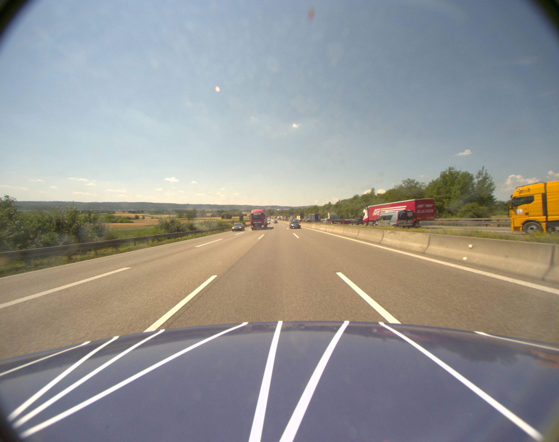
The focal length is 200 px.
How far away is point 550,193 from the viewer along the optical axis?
43.4 ft

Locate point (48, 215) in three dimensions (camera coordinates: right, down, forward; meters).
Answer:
(-14.47, -0.46, 12.22)

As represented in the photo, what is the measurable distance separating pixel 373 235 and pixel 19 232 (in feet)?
64.7

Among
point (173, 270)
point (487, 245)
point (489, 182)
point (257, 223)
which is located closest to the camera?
point (487, 245)

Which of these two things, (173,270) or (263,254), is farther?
(263,254)

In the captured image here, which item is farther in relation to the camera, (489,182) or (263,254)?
(489,182)

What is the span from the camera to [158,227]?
25.0 metres

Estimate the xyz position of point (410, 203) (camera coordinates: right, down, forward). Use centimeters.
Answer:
(1764, -266, 2664)

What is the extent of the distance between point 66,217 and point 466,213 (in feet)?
199

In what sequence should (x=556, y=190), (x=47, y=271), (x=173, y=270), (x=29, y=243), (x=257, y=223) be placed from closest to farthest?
(x=173, y=270) → (x=47, y=271) → (x=29, y=243) → (x=556, y=190) → (x=257, y=223)

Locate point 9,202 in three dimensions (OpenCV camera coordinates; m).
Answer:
(-14.64, -1.12, 10.60)

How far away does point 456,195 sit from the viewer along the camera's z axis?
151 ft

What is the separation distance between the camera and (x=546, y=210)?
1349cm

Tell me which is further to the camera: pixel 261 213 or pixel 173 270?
pixel 261 213

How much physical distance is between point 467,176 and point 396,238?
185ft

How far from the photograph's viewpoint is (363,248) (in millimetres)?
10559

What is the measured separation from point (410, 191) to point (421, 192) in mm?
3400

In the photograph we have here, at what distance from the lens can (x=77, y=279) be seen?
6548mm

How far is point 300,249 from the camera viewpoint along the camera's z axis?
1112 cm

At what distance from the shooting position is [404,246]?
928 centimetres

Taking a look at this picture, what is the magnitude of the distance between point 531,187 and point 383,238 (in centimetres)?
1320

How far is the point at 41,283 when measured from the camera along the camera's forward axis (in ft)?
20.2

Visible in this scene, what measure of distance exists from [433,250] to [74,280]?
12675 mm
